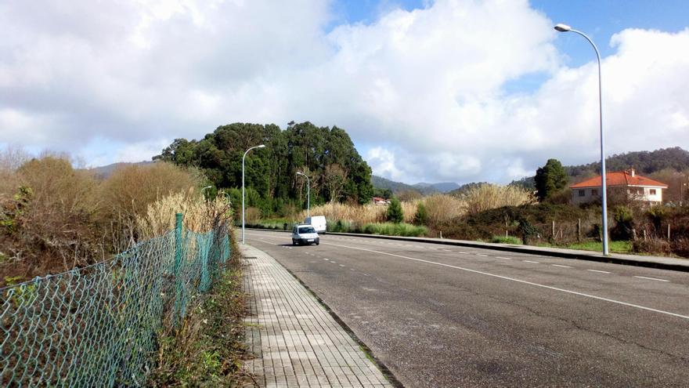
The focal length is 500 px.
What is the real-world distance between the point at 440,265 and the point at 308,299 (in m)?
8.87

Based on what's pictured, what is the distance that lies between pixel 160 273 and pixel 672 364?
6.04 m

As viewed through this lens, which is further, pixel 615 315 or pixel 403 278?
pixel 403 278

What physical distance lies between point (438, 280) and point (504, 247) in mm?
13852

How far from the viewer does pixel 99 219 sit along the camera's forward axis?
56.9 feet

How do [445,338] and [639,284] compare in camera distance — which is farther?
[639,284]

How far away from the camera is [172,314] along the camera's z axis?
5.20 m

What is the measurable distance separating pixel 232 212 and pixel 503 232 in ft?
76.8

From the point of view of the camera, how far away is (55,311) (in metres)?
5.79

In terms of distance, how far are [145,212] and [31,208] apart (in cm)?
586

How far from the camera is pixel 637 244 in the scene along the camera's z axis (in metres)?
23.0

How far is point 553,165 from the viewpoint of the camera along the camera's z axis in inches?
2506

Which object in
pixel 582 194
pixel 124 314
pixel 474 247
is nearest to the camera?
pixel 124 314

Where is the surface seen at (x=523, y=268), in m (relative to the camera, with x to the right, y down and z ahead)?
(6.15, 2.56, 17.31)

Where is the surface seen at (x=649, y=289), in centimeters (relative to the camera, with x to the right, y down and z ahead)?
(734, 230, 1211)

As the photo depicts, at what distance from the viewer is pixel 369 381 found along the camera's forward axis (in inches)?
209

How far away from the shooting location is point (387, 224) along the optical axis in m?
47.2

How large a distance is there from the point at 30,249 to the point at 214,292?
5.18 meters

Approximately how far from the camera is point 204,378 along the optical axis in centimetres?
451

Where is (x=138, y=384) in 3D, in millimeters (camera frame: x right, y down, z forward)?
(-1614, 1488, 3938)

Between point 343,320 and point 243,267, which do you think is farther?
point 243,267

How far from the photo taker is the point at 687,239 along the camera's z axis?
21609 mm

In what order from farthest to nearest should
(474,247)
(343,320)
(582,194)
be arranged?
(582,194) > (474,247) > (343,320)
